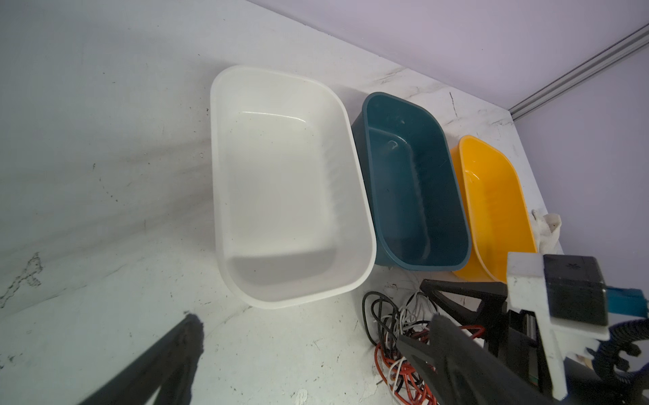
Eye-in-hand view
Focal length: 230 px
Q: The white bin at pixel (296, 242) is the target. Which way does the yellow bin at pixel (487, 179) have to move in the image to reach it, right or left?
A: left
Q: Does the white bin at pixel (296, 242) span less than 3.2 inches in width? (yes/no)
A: no
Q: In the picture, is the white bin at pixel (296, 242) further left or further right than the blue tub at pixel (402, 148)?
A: left
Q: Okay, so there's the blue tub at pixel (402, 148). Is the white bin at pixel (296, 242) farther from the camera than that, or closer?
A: closer
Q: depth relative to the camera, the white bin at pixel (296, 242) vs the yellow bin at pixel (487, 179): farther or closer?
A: closer
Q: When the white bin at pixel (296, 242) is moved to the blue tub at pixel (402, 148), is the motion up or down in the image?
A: up
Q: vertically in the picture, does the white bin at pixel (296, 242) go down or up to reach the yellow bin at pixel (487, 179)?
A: up
